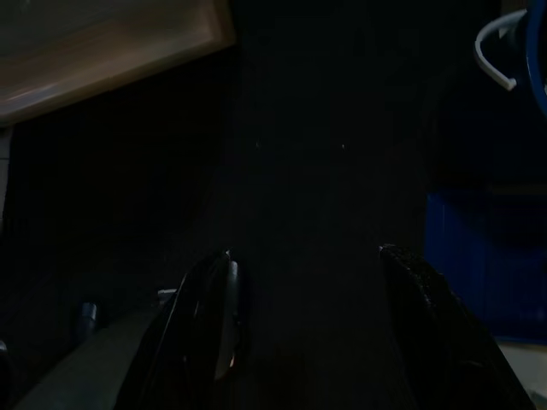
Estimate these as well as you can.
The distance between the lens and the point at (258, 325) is 61.7 centimetres.
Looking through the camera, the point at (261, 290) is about 62.3 centimetres away.
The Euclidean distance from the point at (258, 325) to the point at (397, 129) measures 43.8 centimetres.
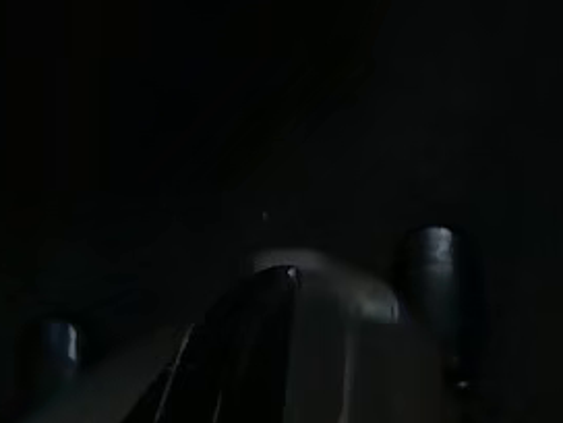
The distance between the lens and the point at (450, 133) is 59.2 centimetres.
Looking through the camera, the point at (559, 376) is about 57.4 centimetres away.
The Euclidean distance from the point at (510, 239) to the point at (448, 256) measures 4.6 centimetres.
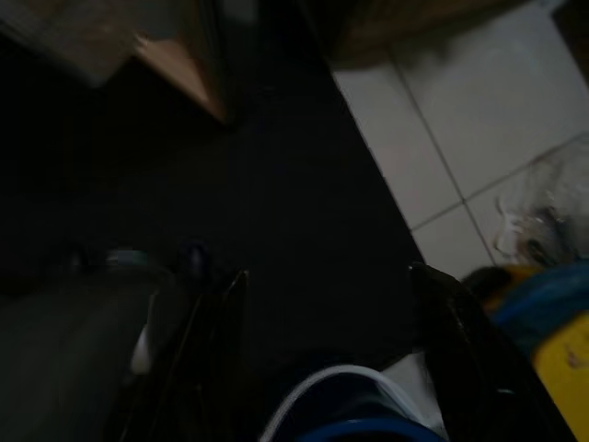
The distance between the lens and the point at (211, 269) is 60.8 centimetres.
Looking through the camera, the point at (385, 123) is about 67.7 centimetres away.
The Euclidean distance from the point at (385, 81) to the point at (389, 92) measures 2.2 centimetres.
